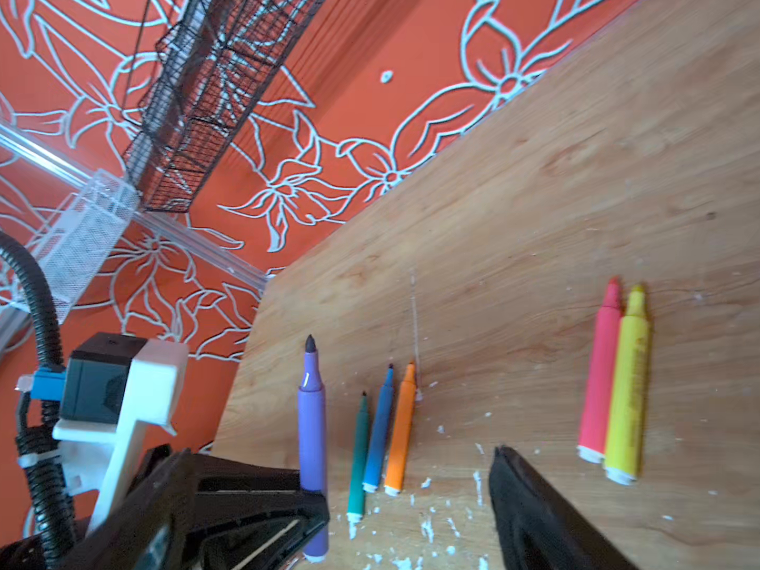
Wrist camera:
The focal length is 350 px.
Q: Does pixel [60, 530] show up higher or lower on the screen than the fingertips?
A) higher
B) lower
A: B
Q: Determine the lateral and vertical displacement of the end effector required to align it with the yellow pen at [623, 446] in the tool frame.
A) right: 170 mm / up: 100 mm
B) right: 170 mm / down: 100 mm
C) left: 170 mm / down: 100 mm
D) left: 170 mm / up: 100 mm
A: B
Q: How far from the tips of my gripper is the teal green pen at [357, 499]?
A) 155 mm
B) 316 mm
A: B
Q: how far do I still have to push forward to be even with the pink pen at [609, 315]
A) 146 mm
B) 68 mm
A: A
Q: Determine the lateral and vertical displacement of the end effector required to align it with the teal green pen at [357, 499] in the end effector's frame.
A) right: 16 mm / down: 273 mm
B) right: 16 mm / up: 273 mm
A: A
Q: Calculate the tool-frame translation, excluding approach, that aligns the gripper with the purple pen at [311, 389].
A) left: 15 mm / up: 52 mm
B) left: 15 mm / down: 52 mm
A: B
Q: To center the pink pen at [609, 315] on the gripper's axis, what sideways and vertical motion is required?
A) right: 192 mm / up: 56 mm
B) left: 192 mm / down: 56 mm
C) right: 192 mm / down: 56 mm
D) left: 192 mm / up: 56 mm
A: C
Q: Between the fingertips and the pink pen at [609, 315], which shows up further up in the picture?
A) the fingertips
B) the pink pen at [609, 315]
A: B
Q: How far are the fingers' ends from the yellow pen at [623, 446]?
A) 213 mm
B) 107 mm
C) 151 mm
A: A
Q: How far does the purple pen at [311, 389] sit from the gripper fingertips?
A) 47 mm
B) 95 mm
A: B
